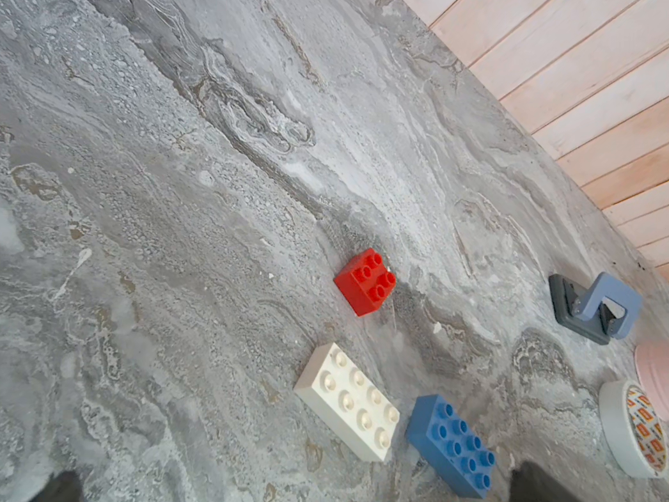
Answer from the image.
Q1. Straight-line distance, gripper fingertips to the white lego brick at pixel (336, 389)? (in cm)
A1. Distance from the fingertips to the white lego brick at pixel (336, 389): 16.0 cm.

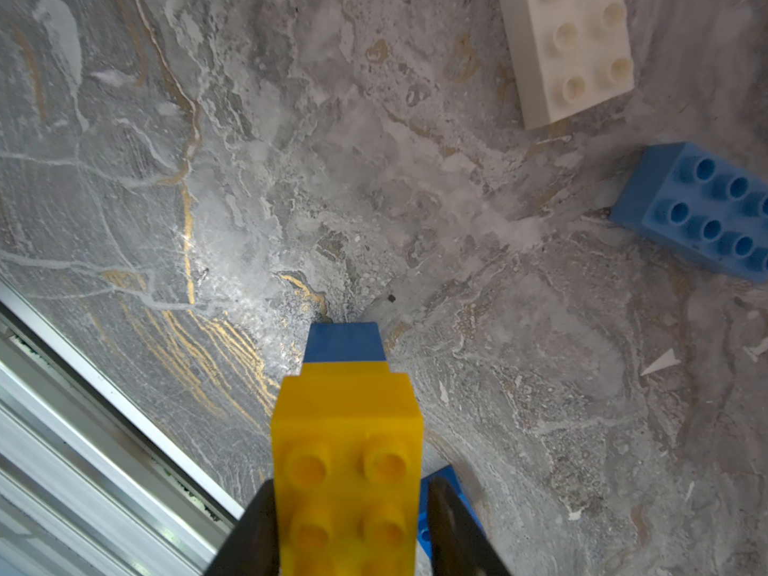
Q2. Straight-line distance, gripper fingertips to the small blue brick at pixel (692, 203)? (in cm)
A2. Distance from the fingertips to the small blue brick at pixel (692, 203): 16.8 cm.

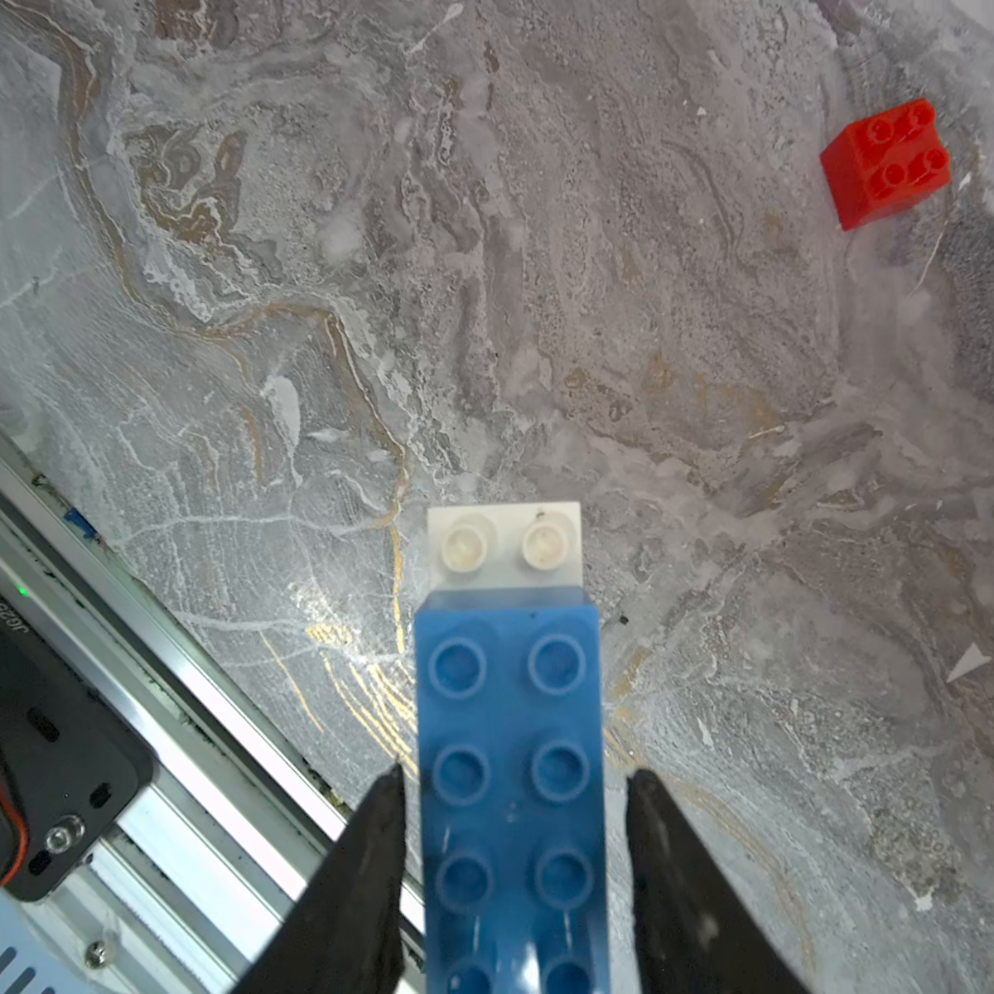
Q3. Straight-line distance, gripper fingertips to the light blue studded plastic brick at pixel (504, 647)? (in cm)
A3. Distance from the fingertips to the light blue studded plastic brick at pixel (504, 647): 2.9 cm.

